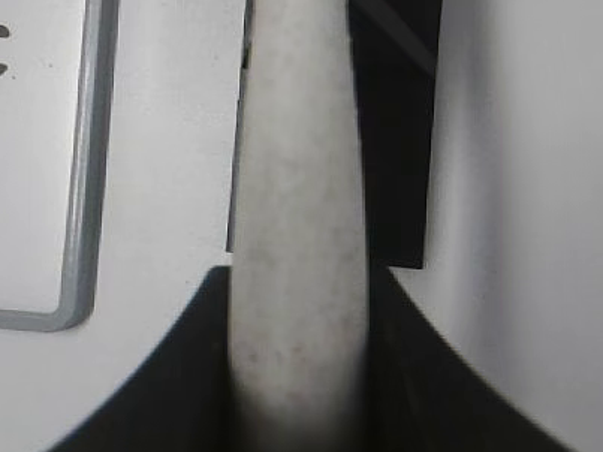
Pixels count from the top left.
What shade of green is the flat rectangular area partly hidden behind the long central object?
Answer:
It isn't green; the rectangular area is black.
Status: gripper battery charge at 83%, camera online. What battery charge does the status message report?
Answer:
83%
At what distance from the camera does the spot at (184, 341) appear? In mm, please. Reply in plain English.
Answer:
It's 96 mm away.
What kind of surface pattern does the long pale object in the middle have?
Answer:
Faint, blotchy mottling
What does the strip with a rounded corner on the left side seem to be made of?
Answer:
It seems to be made of metal or smooth grey plastic.
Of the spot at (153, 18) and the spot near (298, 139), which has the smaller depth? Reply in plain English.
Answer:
The spot near (298, 139), it seems.
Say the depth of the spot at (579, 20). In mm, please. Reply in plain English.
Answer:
281 mm or so.
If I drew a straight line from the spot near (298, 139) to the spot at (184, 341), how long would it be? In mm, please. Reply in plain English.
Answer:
Approximately 30 mm.
